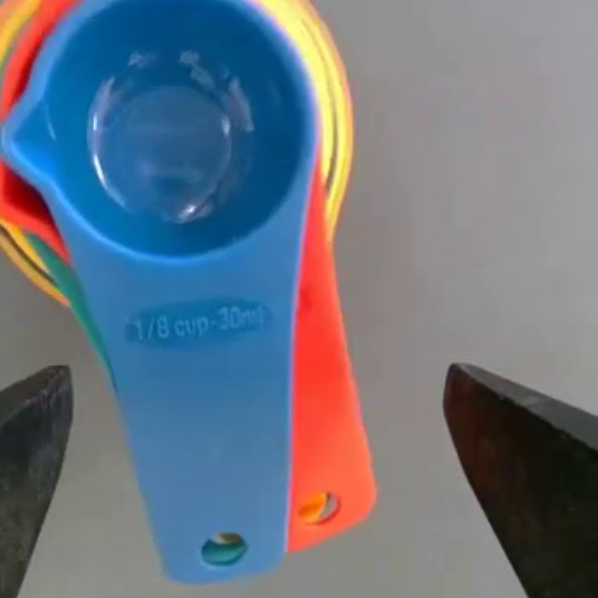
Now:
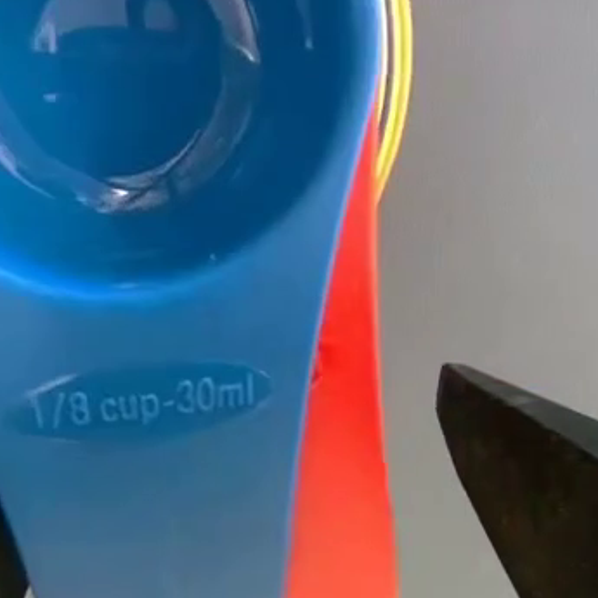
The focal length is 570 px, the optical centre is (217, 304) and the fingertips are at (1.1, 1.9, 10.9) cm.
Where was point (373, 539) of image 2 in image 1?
[348, 440]
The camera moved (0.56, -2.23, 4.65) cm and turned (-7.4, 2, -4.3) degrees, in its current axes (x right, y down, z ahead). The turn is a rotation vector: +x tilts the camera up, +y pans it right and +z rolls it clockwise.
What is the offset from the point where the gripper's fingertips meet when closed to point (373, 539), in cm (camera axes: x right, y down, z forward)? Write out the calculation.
In image 1: (348, 440)
Lens distortion: small
Corrected for the turn = (348, 440) rotated by (7.4, -2, 4.3) degrees = (317, 372)
Shift in y = 372 − 539 = -167 px
Pixels from centre = 372 − 304 = 68 px
Depth = (focal length × move down − pixels from centre × move ahead) / shift = (570 × (-2.23) − 68 × 4.65) / (-167) = (-1271.1 − 316.2) / (-167) = -1587.3 / (-167) = 9.5 cm
Right of the camera = (x − centre x) × depth / focal length = (373 − 217) × 9.5 / 570 = 2.6 cm
Down from the camera = (y − centre y) × depth / focal length = (539 − 304) × 9.5 / 570 = 3.9 cm
From the fingertips = (right, down, depth) − fingertips = (2.6, 3.9, 9.5) − (1.1, 1.9, 10.9) = (1.5, 2.0, -1.4) cm
Would closing now pinch that exact spot? maybe
